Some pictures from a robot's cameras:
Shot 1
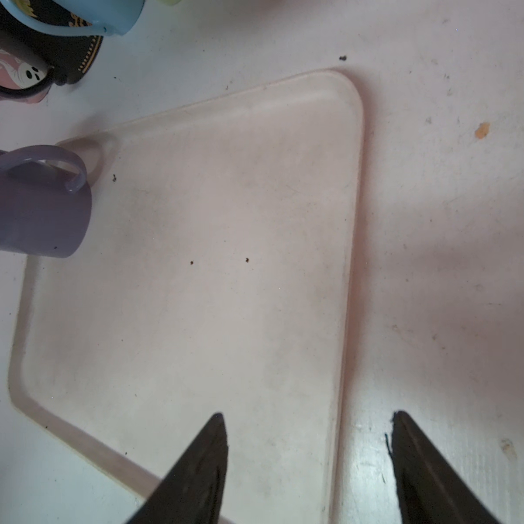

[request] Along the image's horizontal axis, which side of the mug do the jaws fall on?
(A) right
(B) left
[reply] A
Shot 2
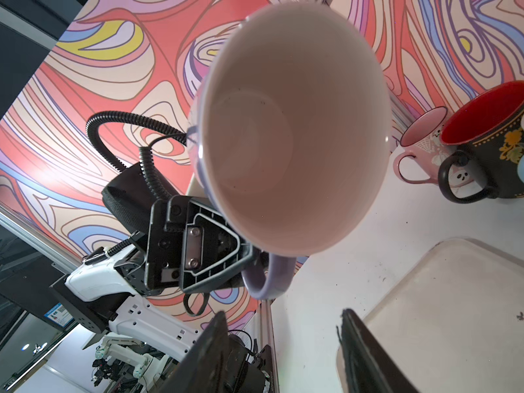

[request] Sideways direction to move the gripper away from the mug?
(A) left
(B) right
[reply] A
